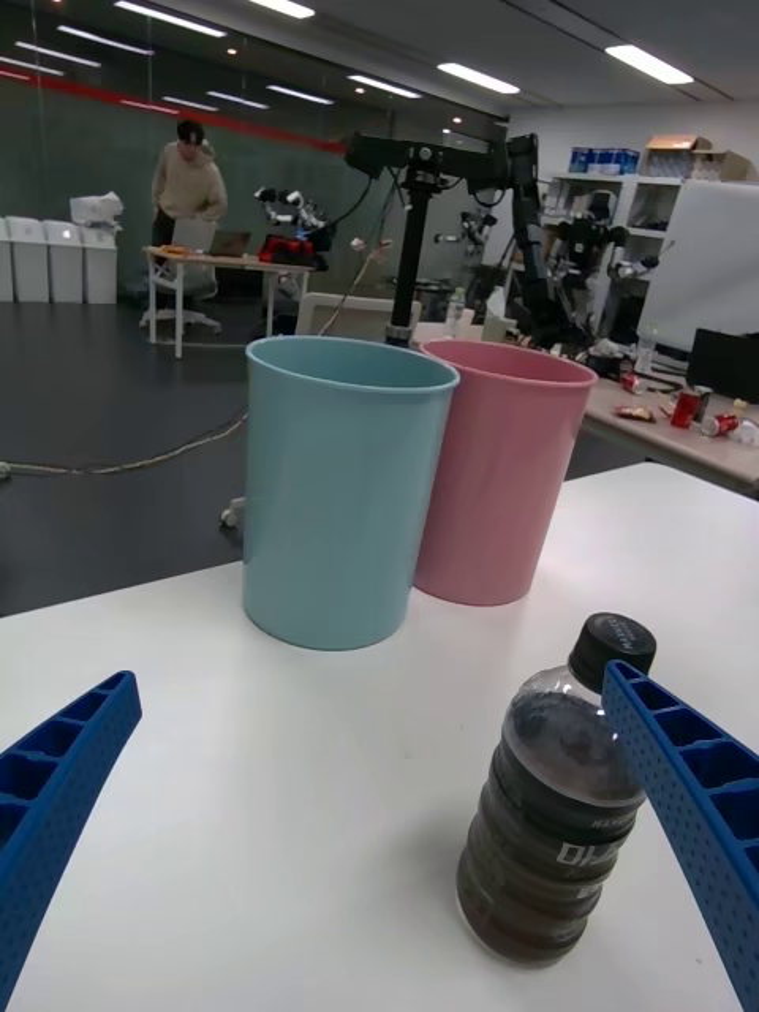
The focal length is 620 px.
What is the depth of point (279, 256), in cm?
492.8
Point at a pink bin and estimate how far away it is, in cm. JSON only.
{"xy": [509, 437], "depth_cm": 51.8}
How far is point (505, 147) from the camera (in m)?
0.947
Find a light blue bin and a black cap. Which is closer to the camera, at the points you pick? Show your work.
Light blue bin: at (340, 462), depth ≈ 43.1 cm
Black cap: at (601, 638), depth ≈ 25.0 cm
Comparison: 25.0 < 43.1
Closer: black cap
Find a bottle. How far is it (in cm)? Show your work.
Position in the image: (557, 802)
Edges: (492, 763), (637, 809)
Size in the image = sqrt((637 - 492)^2 + (809 - 763)^2) = 152 px
Actual size ≈ 6.4 cm
Depth = focal length * actual size / size in the image = 620 * 6.4 / 152 = 26.1 cm
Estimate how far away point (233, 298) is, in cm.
668.6
